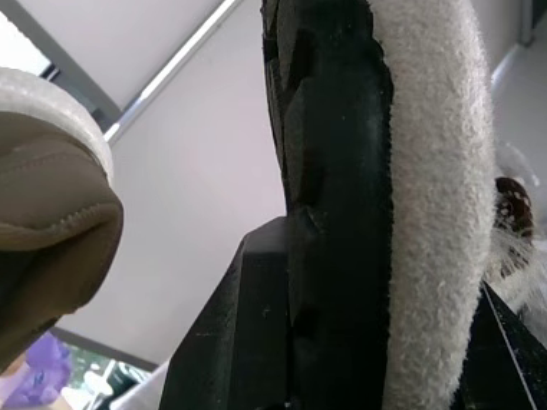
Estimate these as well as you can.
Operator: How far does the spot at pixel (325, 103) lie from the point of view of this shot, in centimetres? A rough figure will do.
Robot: Estimated at 6 cm.
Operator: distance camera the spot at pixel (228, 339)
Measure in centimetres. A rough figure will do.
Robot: Close to 7 cm.
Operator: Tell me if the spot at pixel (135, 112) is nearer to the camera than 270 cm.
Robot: Yes
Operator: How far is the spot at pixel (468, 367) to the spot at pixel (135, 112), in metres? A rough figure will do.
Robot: Looks like 1.17 m.
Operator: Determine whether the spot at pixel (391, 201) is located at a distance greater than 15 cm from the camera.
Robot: No
